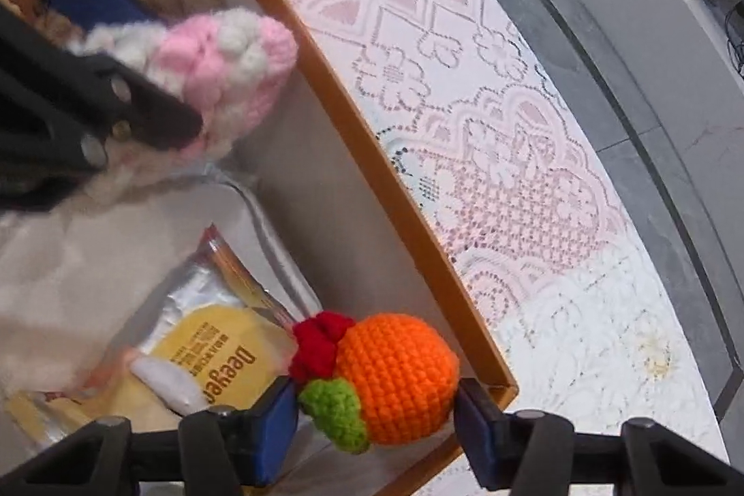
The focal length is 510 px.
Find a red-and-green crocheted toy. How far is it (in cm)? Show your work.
Position in the image: (377, 379)
Edges: (296, 381), (457, 386)
Size in the image = sqrt((457 - 296)^2 + (386 - 381)^2) = 161 px
Actual size ≈ 4.4 cm
Distance = focal length * actual size / size in the image = 510 * 4.4 / 161 = 13.9 cm
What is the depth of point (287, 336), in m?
0.218
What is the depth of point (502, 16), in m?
0.463
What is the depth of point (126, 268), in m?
0.193
